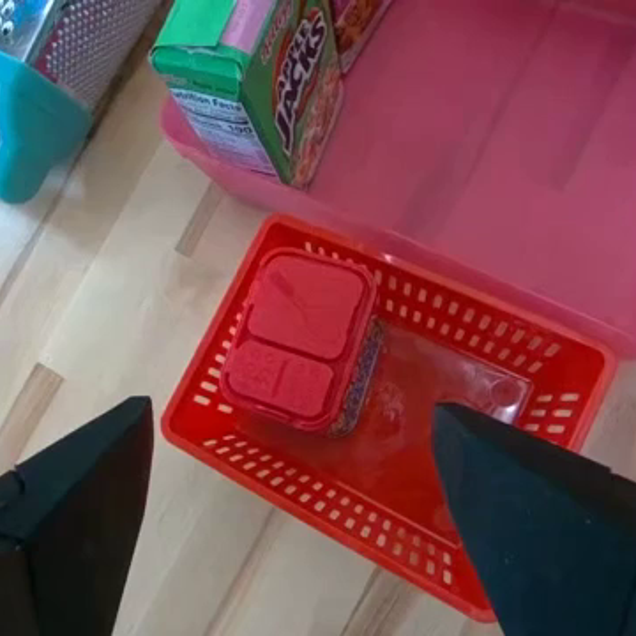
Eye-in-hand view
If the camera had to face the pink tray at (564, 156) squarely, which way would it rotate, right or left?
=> right
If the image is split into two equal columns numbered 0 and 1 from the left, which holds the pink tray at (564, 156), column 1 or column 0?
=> column 1
